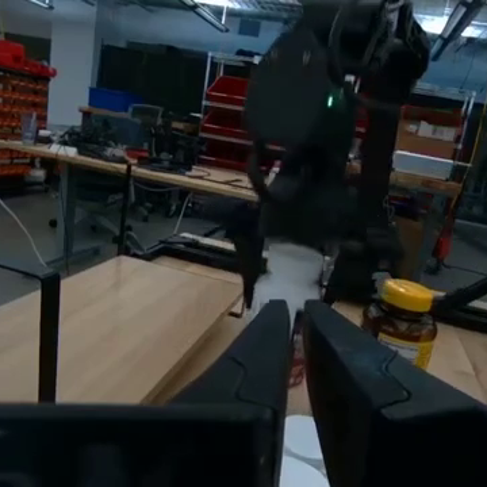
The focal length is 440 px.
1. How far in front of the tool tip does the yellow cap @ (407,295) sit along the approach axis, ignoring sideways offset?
10.8 in
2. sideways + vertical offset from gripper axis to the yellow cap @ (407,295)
Right 4.9 in, down 5.0 in
